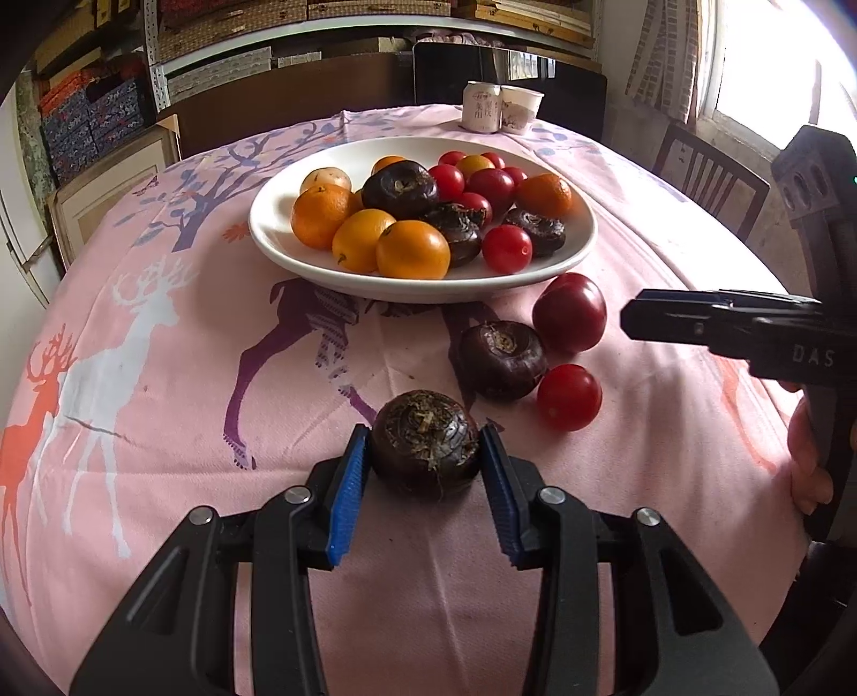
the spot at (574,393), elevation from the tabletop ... 2.2 cm.
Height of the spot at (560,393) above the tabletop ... 2.0 cm.
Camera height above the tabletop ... 13.0 cm.
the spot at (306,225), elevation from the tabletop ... 3.1 cm.
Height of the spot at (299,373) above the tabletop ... 0.0 cm.
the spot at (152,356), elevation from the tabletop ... 0.0 cm.
